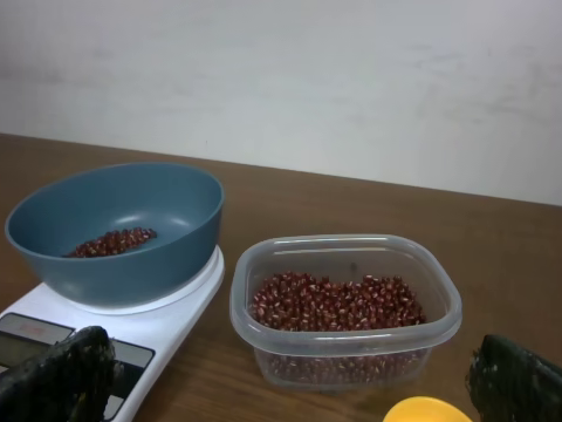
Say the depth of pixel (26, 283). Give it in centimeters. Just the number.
38.7
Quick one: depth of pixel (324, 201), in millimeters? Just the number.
543
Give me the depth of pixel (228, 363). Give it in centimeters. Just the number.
30.0
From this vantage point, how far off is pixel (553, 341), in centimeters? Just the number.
31.3
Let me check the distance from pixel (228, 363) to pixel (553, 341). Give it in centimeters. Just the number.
27.4
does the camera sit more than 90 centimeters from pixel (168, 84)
no
